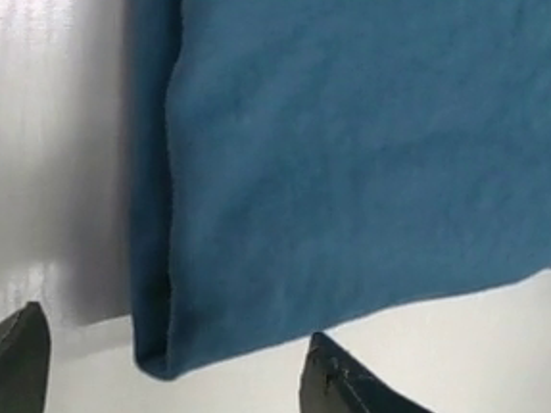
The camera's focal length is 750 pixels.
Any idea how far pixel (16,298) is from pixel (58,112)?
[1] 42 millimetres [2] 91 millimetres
1
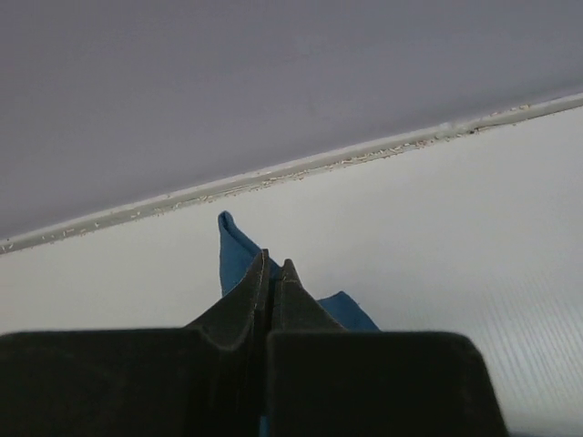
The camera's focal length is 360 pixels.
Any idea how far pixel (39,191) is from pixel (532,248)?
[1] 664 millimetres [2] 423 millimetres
2
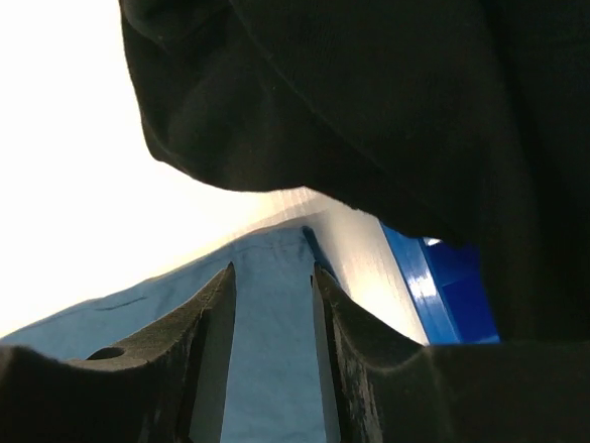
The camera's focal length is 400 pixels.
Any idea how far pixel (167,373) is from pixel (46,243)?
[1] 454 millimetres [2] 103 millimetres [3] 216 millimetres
3
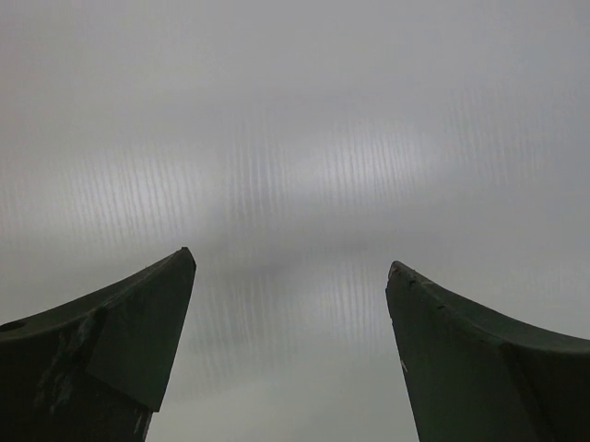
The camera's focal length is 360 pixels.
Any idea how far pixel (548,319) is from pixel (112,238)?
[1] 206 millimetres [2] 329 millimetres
2
